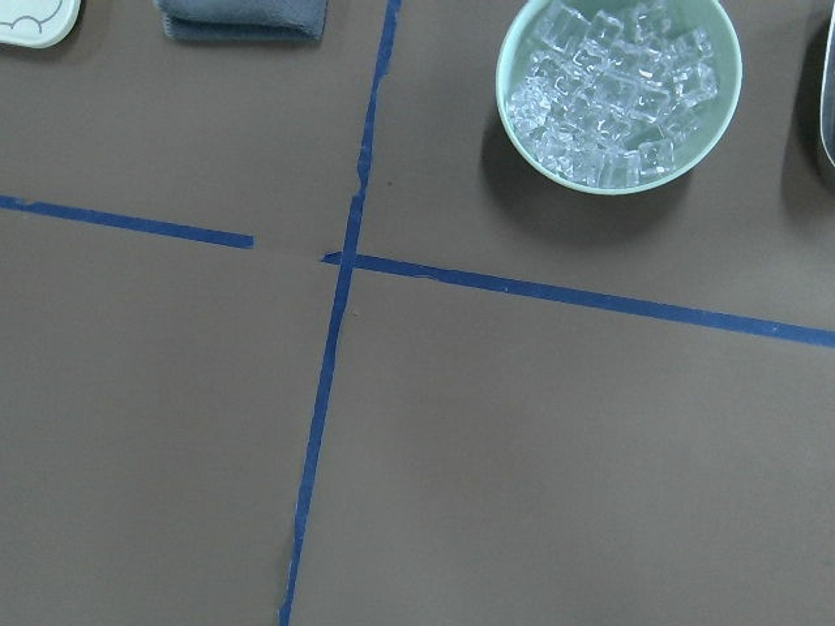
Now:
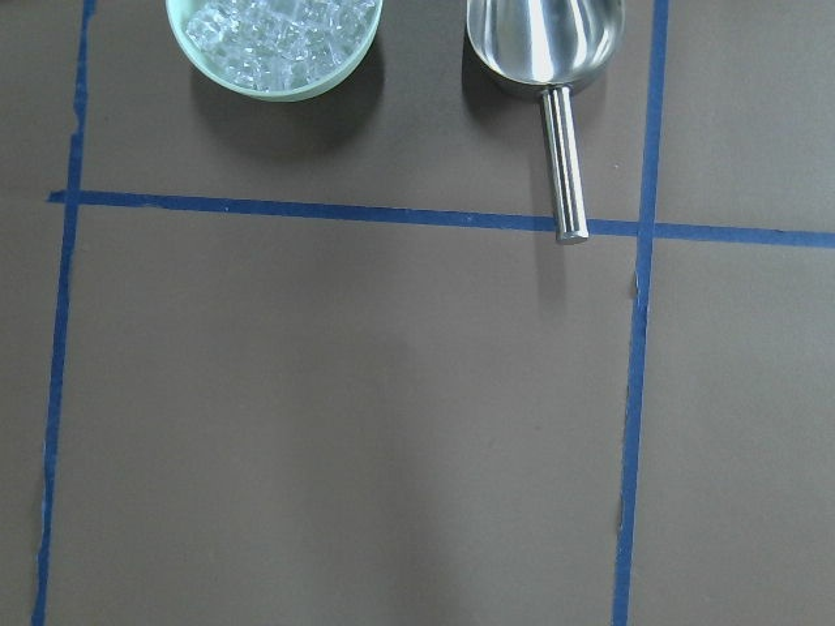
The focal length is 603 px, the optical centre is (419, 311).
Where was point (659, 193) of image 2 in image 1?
out of view
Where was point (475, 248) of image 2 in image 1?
[776, 361]
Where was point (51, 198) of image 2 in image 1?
[326, 259]
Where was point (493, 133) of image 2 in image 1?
[811, 239]
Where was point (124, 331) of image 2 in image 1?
[387, 401]
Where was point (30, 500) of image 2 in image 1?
[277, 554]
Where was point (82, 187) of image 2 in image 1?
[358, 250]
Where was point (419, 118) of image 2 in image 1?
[728, 214]
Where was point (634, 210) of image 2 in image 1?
out of view
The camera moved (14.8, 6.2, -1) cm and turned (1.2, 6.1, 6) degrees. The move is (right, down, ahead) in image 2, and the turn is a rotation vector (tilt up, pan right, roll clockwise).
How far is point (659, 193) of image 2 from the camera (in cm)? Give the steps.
Match in image 1: out of view, so can't triangulate
Depth: about 40.5 cm
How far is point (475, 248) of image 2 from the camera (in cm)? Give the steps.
Match in image 1: (776, 361)
Lens distortion: small
Without the rotation = (776, 361) rotated by (-1.2, -6.1, -6) degrees = (698, 338)
Disparity in x = 698 - 475 = 223 px
Pixels from centre = 698 - 419 = 279 px
Depth = (focal length * move right - pixels from centre * move ahead) / disparity = (603 * 14.8 - 279 * (-1)) / 223 = (8924.4 - (-279)) / 223 = 9203.4 / 223 = 41.3 cm
